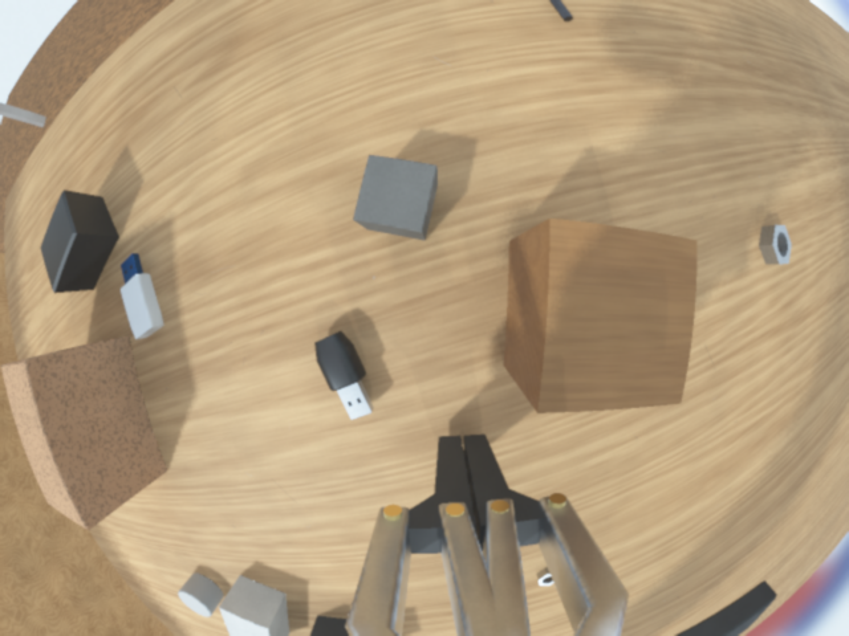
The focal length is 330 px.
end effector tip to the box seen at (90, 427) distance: 163 millimeters
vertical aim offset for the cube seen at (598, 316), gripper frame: Up: 54 millimeters
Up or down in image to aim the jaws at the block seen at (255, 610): Down
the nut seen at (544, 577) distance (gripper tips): 92 millimeters
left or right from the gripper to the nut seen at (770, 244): Right
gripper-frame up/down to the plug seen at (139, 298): Up: 55 millimeters
